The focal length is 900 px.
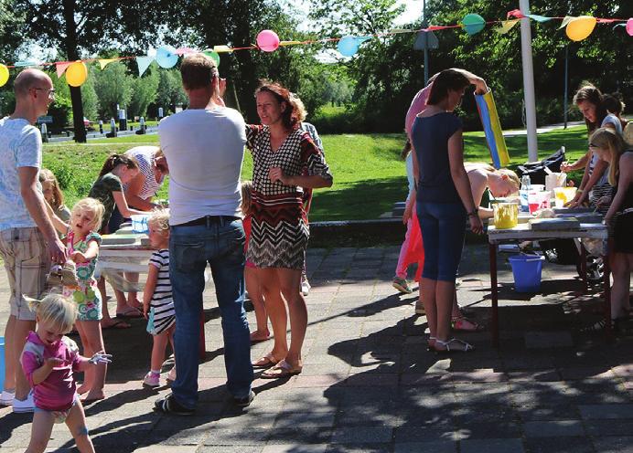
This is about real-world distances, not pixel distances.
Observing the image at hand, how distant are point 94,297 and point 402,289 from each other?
3042mm

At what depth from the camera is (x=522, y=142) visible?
31875mm

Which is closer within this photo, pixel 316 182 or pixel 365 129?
pixel 316 182

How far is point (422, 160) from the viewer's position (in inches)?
232

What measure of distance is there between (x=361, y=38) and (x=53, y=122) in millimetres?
59614

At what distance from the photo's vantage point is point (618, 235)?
6125mm

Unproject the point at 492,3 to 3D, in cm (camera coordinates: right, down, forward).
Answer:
(412, -524, 2108)

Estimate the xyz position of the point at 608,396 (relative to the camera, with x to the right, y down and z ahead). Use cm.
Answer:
(157, 92, 484)

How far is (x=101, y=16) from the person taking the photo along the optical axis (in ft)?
124

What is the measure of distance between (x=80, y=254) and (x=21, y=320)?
0.50 m

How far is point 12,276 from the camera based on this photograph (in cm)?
523

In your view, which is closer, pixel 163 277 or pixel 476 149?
pixel 163 277

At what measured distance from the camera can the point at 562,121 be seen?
51.2 m

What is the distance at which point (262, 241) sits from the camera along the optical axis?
18.2 feet

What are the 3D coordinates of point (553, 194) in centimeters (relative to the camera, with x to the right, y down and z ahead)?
(200, -27, 759)

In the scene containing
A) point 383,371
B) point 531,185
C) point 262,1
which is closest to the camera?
point 383,371

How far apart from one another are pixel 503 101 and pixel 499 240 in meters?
42.2

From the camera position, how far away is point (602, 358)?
558cm

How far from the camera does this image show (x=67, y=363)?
4.16 metres

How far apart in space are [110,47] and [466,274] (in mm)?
33266

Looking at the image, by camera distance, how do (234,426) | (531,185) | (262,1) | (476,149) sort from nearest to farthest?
(234,426) < (531,185) < (476,149) < (262,1)

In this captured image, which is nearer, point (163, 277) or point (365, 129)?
point (163, 277)

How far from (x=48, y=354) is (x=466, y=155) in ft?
75.5
